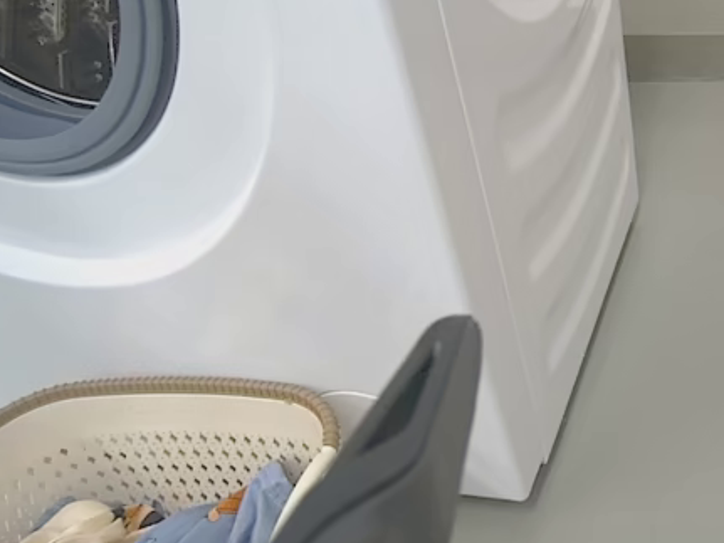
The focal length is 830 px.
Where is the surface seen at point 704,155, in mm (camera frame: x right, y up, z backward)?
(403, 137, -945)

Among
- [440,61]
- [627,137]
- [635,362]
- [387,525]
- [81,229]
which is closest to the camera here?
[387,525]

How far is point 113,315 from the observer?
0.661m

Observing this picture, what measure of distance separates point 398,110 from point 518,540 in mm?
344

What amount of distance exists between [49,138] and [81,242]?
0.268 ft

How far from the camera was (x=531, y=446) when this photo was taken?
622 millimetres

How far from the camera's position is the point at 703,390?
0.669 meters

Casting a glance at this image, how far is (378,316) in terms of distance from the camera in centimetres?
54.5

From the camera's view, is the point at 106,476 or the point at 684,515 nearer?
the point at 684,515

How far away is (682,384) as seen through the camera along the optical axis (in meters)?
0.679

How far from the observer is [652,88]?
1.115m

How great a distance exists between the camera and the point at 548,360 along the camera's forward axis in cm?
64.3

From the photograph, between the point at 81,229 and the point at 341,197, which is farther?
the point at 81,229

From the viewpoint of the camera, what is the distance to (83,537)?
0.632 m

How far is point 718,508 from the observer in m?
0.577

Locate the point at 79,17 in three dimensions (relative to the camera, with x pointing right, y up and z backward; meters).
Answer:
(-0.196, 0.184, -0.671)

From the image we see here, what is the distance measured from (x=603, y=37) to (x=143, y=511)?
1.716 feet

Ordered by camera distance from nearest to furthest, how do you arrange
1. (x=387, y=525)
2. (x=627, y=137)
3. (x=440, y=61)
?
(x=387, y=525), (x=440, y=61), (x=627, y=137)

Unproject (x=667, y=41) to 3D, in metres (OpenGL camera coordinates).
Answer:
(0.409, 0.316, -1.080)

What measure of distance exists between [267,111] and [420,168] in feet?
0.284

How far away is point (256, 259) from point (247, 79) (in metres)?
0.123

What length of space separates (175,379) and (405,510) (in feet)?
1.996

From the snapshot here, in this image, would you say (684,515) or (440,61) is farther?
(684,515)
